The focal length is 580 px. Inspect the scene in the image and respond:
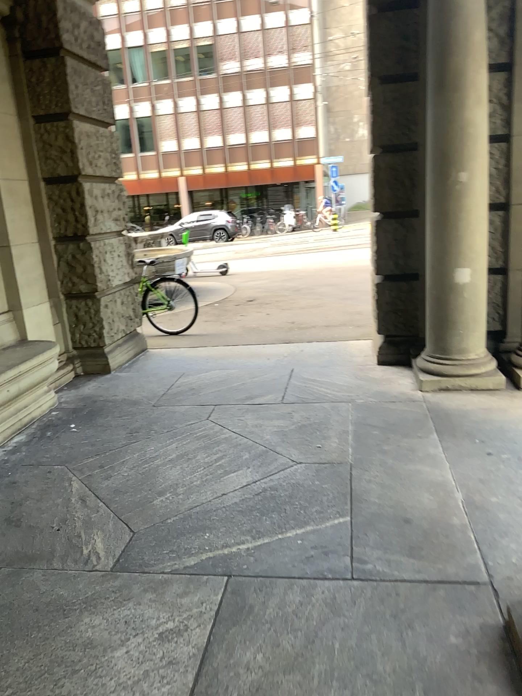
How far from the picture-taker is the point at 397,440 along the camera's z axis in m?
3.38

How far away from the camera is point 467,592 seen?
6.83ft

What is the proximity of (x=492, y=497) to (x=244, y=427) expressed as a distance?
1.60 metres

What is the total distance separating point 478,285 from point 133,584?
10.2ft

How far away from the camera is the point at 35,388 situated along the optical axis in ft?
13.8

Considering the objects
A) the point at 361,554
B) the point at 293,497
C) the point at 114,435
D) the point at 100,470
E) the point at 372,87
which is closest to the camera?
the point at 361,554

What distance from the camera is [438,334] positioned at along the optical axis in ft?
14.0

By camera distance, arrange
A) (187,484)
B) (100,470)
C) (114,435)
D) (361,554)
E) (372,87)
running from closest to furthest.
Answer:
(361,554)
(187,484)
(100,470)
(114,435)
(372,87)

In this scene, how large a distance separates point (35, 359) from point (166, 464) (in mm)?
1485

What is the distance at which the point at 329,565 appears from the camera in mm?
2301

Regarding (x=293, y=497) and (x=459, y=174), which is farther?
(x=459, y=174)

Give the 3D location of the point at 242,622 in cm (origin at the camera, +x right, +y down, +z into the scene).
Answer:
(-6, 98, 202)

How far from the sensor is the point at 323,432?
11.8ft

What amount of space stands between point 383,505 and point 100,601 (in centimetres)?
130

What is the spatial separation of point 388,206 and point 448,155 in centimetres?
83

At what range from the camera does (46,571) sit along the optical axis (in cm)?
241

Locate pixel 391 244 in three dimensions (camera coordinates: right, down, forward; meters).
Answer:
(1.09, -0.79, 4.80)

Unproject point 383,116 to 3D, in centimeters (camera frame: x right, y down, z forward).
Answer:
(96, -174, 452)

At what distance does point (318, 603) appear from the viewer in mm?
2088

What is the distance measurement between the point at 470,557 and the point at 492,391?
6.73 feet

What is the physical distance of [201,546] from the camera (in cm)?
249

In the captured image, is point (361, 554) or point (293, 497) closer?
point (361, 554)

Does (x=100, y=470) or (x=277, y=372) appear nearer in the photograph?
(x=100, y=470)
